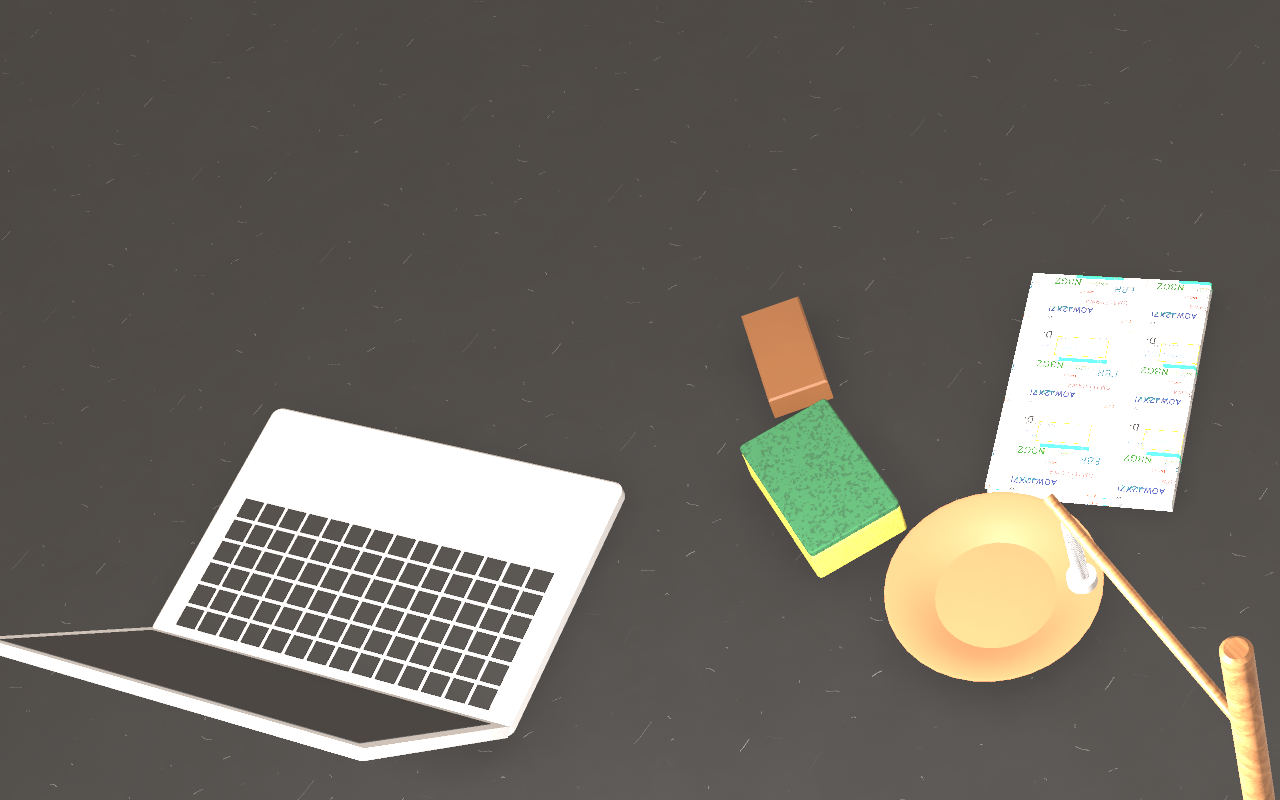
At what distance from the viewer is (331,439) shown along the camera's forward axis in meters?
1.861

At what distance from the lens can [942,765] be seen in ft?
5.201

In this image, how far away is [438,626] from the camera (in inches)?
68.32

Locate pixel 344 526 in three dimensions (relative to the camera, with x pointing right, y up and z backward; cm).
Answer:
(-21.5, -9.2, -180.8)

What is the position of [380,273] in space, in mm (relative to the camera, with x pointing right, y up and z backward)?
(-205, 100, -1961)

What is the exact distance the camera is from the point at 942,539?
166.9 centimetres

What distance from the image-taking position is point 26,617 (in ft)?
6.088

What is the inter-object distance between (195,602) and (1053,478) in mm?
622

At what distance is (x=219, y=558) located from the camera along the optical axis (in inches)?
71.74

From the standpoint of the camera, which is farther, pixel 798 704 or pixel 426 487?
pixel 426 487

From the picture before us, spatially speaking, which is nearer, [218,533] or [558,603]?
[558,603]

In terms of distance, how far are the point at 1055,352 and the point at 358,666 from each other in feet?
1.748

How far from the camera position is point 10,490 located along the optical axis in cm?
193.3

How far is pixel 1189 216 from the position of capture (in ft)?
5.850

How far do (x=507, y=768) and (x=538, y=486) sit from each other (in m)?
0.218

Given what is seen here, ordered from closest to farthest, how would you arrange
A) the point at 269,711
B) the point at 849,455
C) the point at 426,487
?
the point at 269,711 → the point at 849,455 → the point at 426,487

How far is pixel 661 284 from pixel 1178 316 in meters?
0.390
